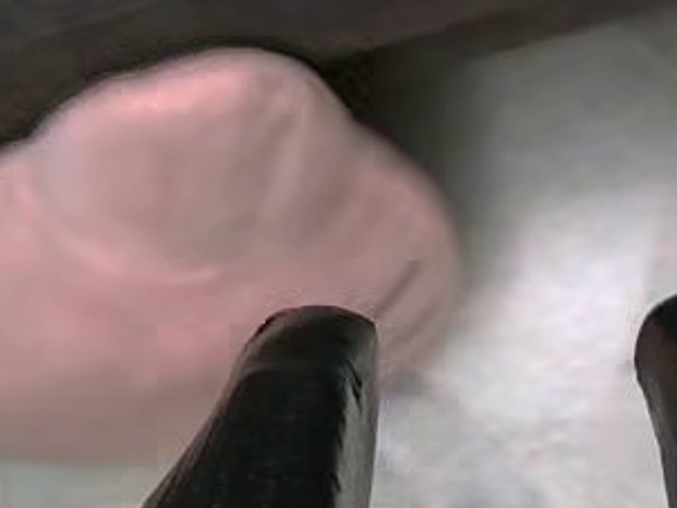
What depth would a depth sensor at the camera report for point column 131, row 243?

15.4 in

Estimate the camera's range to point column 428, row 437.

25.4 in

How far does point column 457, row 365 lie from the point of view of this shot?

25.3 in

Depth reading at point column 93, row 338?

16.9 in

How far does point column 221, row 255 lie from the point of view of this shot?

15.9 in

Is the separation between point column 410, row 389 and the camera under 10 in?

no

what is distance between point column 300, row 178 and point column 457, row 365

11.3 in

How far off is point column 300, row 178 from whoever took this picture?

15.6 in

